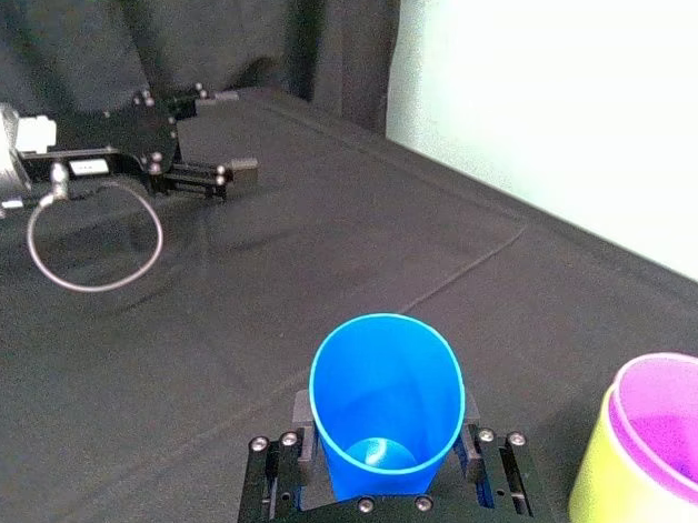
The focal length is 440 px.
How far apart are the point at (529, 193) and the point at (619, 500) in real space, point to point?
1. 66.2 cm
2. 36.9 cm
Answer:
1
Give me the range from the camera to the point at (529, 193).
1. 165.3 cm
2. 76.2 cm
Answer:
2
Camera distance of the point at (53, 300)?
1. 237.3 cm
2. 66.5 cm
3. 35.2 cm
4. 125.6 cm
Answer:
3
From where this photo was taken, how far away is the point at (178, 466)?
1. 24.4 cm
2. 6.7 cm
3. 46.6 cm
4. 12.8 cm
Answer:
1
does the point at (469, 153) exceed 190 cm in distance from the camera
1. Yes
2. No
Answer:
2
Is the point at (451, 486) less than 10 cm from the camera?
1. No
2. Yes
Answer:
1
